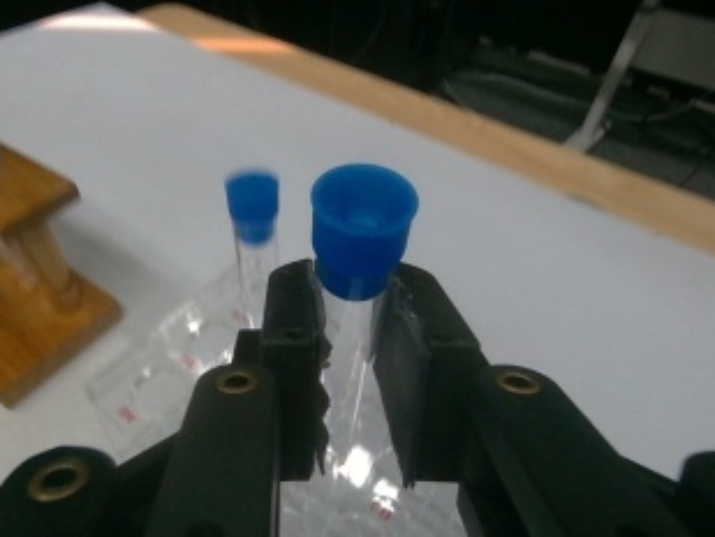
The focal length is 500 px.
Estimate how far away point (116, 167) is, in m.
0.358
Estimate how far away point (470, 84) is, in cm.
183.1
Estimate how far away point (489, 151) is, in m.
0.418
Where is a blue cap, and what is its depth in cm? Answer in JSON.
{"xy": [253, 186], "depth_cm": 15.0}
